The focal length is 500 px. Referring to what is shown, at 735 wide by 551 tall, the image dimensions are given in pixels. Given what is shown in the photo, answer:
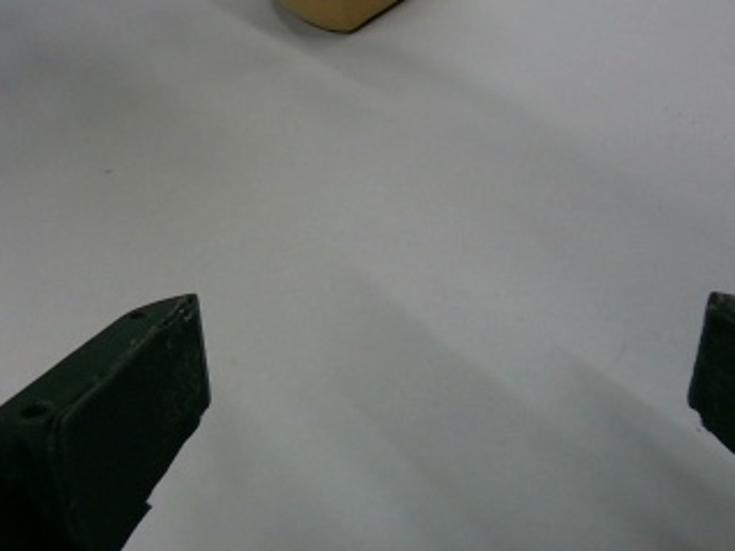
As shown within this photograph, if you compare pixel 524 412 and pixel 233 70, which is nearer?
pixel 524 412

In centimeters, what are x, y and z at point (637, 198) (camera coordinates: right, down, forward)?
(8.2, -2.3, 14.6)

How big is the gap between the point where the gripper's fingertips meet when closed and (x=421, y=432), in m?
0.036

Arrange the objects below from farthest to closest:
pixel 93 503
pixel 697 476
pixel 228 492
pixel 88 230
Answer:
pixel 88 230 > pixel 228 492 > pixel 697 476 > pixel 93 503

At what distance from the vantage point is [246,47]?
233 mm

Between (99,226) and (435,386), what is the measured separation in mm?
140

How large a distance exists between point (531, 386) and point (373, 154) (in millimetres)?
98

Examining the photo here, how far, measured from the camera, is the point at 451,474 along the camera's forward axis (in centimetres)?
11.9

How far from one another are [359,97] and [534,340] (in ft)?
0.393

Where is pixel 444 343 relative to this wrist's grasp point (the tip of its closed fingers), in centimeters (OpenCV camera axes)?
(0.5, 1.2, 2.5)

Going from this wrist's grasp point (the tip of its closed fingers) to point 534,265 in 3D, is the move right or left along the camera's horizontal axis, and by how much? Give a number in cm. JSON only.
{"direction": "right", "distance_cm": 3.2}

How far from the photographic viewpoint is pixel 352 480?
0.123 m

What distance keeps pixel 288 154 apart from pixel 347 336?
81 mm

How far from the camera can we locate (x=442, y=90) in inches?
7.45

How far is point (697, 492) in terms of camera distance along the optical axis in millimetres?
105

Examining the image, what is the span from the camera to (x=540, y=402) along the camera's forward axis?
0.401 ft

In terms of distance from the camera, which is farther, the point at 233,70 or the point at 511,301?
the point at 233,70

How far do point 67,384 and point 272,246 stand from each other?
104 millimetres

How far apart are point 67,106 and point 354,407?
20.6cm

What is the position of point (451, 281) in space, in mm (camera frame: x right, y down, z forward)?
(25, 2, 146)

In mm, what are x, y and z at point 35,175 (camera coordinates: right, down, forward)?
(-138, -42, 216)

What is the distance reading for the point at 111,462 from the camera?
68 millimetres

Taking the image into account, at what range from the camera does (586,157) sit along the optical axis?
0.158 metres

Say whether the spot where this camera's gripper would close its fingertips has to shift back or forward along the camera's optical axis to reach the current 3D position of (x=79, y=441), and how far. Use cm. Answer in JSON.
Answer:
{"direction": "back", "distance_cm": 4.9}

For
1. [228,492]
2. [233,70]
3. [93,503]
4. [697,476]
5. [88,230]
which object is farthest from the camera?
[233,70]

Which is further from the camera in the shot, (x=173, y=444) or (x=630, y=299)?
(x=630, y=299)

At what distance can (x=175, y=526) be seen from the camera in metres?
0.128
